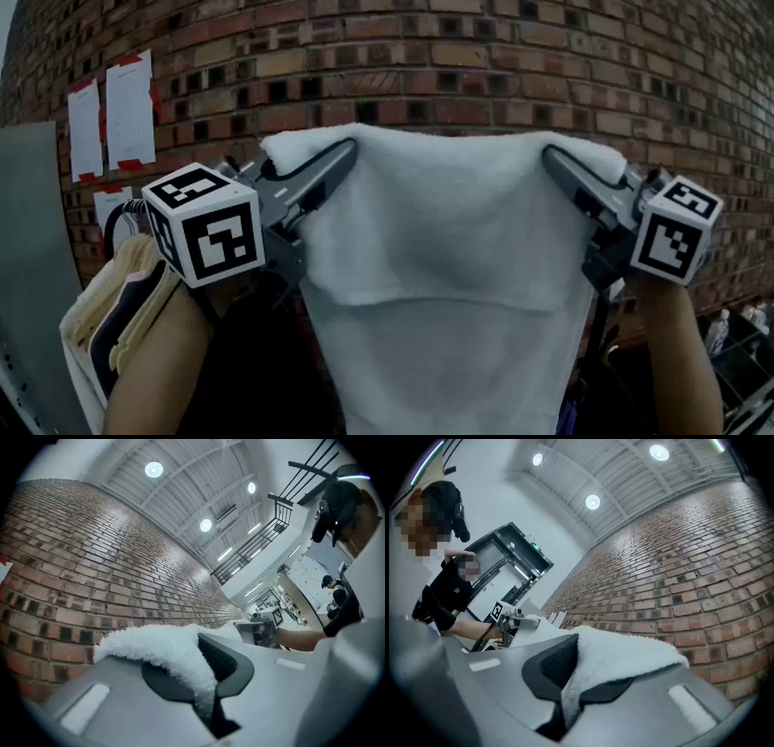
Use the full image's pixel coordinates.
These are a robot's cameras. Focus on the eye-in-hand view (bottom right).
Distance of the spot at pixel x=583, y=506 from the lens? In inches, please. The spot at pixel x=583, y=506 sits about 139.3 in away.
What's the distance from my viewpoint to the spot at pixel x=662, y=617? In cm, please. It's about 30.2 cm away.
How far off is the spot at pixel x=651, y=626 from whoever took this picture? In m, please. It's 0.313 m away.
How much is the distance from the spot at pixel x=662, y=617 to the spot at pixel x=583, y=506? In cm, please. I'd say 538.5 cm.
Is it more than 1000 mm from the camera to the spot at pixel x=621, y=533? Yes.
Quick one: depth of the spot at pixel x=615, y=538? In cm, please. That's 205.8 cm.
